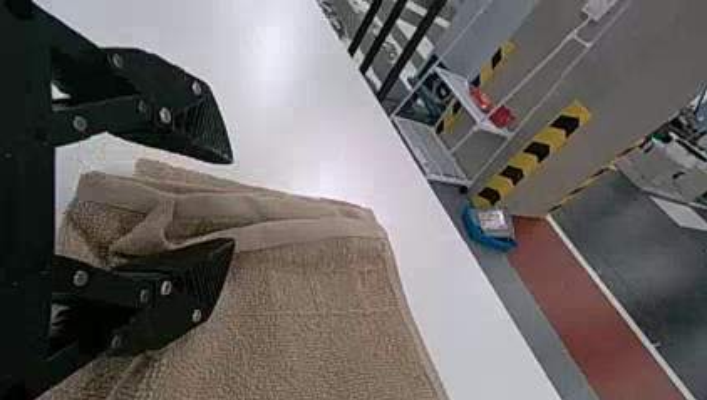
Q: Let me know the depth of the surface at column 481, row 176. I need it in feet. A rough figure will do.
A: ~7 ft
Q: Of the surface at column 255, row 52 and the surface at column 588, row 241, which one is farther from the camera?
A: the surface at column 588, row 241
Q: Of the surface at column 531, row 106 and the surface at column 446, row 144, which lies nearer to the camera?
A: the surface at column 531, row 106
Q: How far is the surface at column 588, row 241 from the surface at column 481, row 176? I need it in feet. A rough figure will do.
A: ~4 ft
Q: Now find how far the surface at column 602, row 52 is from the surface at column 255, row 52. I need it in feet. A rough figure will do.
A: ~6 ft
